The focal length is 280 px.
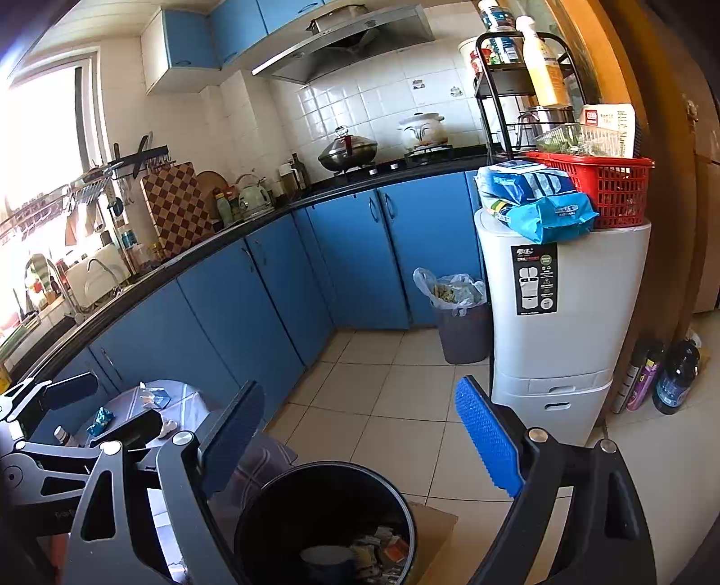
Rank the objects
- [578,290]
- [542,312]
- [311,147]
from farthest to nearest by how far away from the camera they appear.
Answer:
[311,147]
[542,312]
[578,290]

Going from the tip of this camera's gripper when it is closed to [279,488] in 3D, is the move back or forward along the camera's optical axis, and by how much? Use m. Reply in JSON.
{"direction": "forward", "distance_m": 0.176}

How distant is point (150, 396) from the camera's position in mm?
394

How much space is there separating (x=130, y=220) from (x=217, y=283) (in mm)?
696

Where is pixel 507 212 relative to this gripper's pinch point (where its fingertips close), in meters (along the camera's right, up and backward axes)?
(0.238, 0.188, -0.255)

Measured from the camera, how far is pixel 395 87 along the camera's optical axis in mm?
1231

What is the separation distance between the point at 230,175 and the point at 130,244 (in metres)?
0.819

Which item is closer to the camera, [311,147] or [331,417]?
[331,417]

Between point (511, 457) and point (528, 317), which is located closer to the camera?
point (511, 457)

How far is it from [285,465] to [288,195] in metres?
1.539

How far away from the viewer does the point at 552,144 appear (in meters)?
0.351

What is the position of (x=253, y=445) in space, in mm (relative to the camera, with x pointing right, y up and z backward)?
(-168, -220, -374)

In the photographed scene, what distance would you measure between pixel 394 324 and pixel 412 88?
136.3cm

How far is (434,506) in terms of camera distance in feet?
2.064

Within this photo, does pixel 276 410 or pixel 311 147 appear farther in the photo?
pixel 311 147

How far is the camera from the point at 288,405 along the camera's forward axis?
1.190 meters

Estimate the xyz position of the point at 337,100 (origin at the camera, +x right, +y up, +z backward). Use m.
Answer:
(-0.140, 1.280, -1.374)

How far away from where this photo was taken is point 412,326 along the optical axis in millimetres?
1462

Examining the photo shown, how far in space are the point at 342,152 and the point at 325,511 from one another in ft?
4.517

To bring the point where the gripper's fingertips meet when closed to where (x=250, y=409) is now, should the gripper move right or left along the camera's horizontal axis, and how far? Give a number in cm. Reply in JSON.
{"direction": "left", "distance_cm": 4.3}

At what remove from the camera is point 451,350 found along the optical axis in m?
1.117

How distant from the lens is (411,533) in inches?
8.31

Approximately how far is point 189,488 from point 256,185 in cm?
162.4

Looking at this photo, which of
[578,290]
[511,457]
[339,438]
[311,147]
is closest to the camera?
[511,457]

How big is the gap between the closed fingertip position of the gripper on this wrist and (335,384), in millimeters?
1171

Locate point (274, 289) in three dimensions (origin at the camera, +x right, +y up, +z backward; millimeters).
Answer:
(-372, 71, -1175)

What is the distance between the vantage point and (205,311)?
85.6cm
